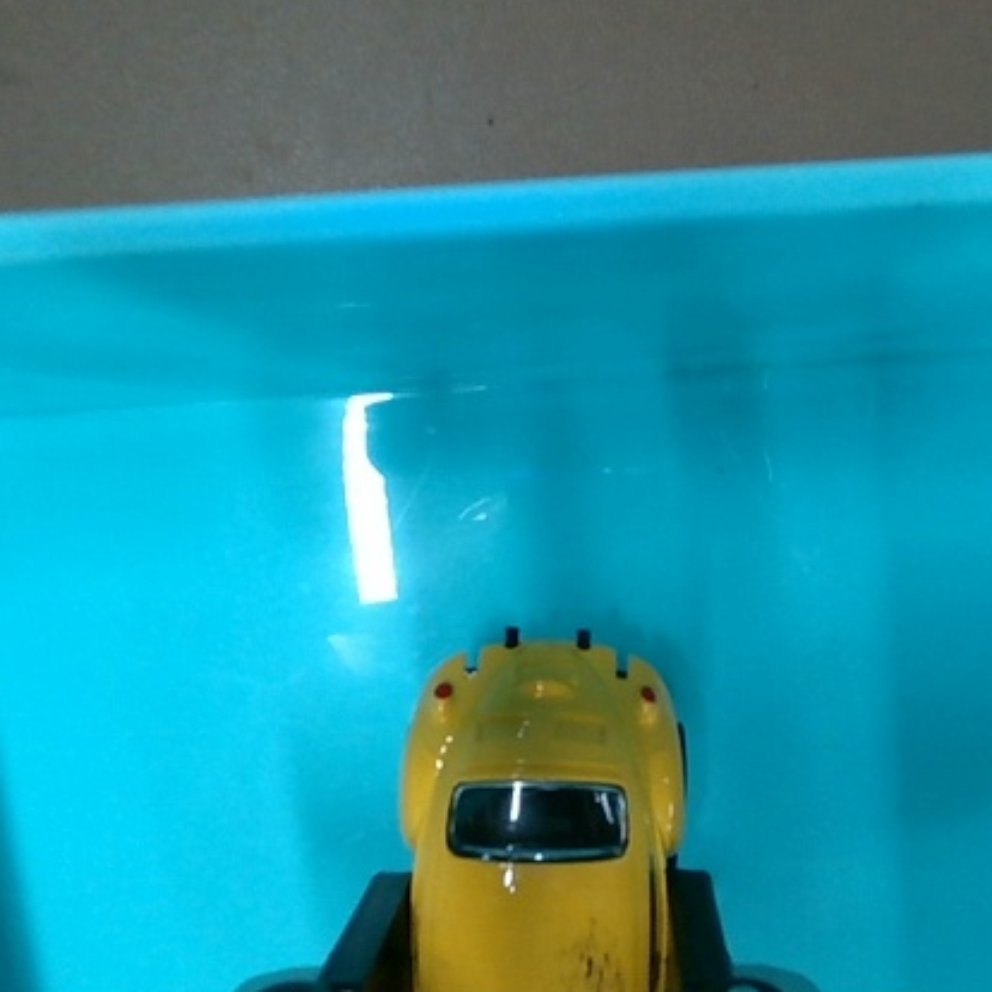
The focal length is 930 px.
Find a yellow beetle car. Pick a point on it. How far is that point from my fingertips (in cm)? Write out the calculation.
Where the fingertips would meet: pixel (538, 922), depth ~ 16.4 cm
Yellow beetle car: pixel (545, 763), depth ~ 14.2 cm
Ahead = object depth - fingertip depth = 14.2 - 16.4 = -2.2 cm
Right of the fingertips ~ 0.2 cm
Down from the fingertips ~ -3.3 cm
Distance = sqrt(ahead**2 + right**2 + down**2) = sqrt((-2.2)**2 + 0.2**2 + (-3.3)**2) = 4.0 cm
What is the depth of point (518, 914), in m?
0.135
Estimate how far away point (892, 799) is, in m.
0.192
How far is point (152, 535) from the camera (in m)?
0.180
